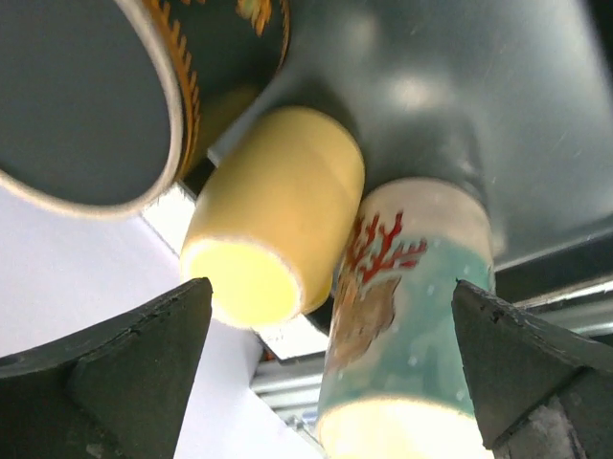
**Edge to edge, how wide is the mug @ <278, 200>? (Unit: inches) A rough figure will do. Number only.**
3

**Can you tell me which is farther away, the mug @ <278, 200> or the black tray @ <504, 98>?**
black tray

